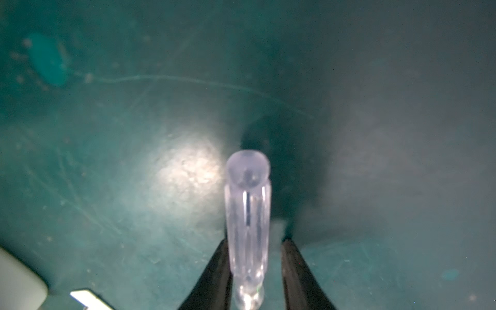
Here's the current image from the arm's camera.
Guess how far the screwdriver seen at (248, 214) is from the lens. (Unit: m)
=> 0.083
In the tool frame, what's the up-or-down component of the offset to the screwdriver seen at (248, 214) from the tool axis (m)?
=> up by 0.026
